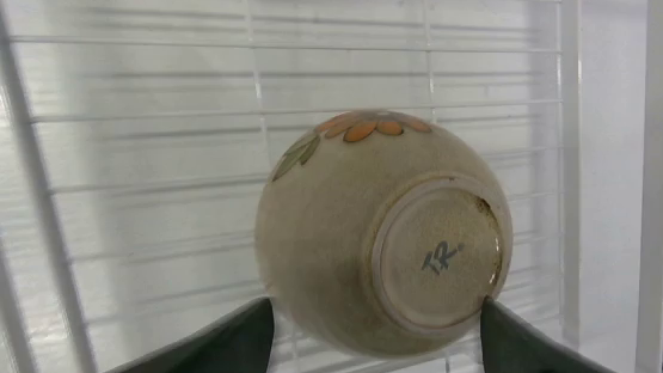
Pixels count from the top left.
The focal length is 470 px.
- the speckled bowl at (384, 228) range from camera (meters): 0.161
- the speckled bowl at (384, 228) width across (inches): 4.1
